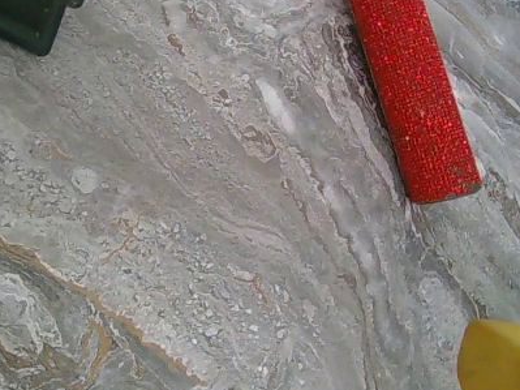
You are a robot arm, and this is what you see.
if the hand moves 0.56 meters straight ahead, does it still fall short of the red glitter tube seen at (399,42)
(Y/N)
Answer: N.
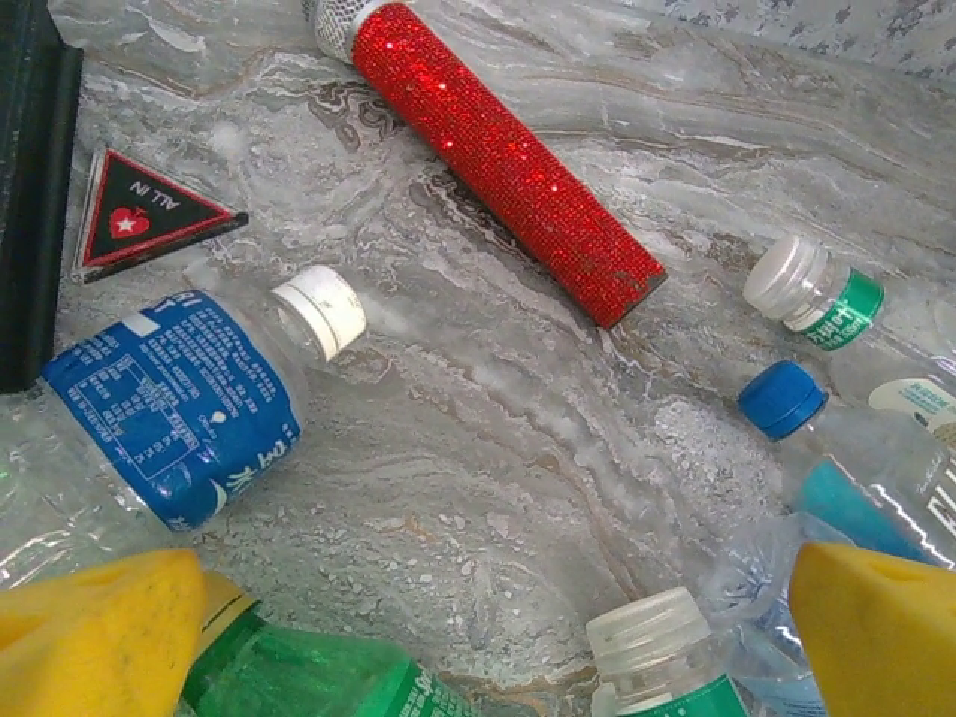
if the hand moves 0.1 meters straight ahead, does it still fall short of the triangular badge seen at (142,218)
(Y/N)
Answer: Y.
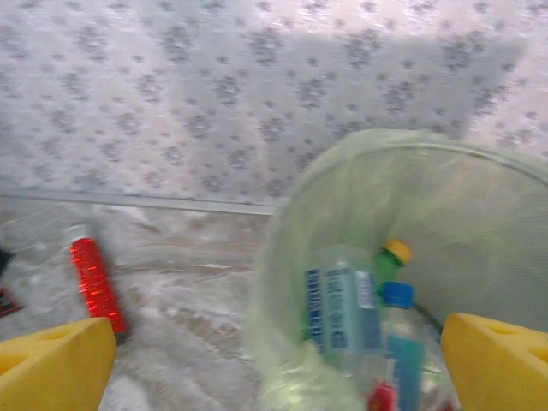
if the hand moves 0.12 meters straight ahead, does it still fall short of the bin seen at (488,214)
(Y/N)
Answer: Y.
